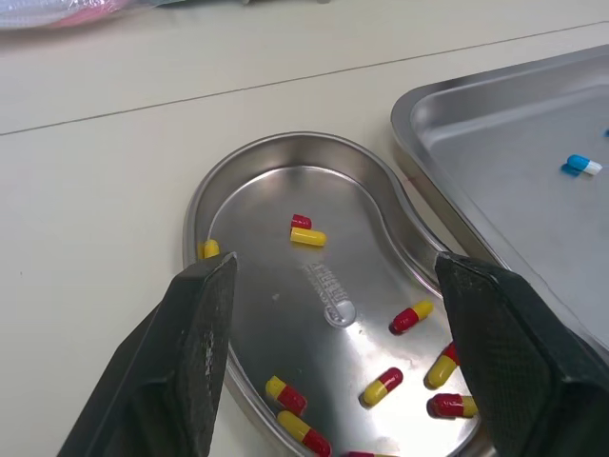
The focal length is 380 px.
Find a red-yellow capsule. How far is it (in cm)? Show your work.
Position in the image: (422, 309)
Edges: (391, 329), (431, 303)
Size in the image = √((431 − 391)² + (329 − 303)²) = 48 px
True size ≈ 2.3 cm
Distance from the camera = focal length × true size / size in the image = 380 × 2.3 / 48 = 18.2 cm
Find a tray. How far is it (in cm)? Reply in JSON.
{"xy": [375, 262], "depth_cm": 18.9}
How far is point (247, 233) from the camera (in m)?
0.197
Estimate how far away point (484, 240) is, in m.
0.179
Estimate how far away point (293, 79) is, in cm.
29.1
